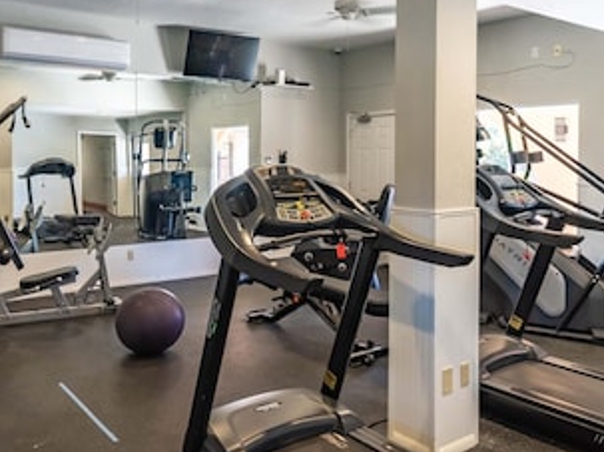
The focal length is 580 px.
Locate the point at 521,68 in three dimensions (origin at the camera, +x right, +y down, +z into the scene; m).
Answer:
(2.21, -1.63, 6.03)

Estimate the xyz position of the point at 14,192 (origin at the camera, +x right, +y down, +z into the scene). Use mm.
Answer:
(-2938, -351, 5687)

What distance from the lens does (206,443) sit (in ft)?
8.30

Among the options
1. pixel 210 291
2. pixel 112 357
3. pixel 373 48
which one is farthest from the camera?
pixel 373 48

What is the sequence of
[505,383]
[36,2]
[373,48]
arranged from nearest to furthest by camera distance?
[505,383], [36,2], [373,48]

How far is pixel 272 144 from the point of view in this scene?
7.33 meters

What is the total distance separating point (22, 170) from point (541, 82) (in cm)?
531

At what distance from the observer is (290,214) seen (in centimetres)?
242

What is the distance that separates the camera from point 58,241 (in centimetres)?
593

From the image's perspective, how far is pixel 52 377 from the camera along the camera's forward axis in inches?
147

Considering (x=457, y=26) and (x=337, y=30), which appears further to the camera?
(x=337, y=30)

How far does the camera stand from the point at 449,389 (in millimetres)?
2913

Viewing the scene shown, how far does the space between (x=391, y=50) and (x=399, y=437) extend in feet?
17.6

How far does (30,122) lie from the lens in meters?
5.72

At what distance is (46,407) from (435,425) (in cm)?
213

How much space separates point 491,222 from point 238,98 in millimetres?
4367

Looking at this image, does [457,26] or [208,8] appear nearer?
[457,26]

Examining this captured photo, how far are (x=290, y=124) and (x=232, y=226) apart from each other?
17.8ft

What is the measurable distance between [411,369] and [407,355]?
7cm

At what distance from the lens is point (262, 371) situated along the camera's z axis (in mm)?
3982

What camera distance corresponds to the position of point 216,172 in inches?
289

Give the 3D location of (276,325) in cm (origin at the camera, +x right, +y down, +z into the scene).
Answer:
(-24, 82, 500)
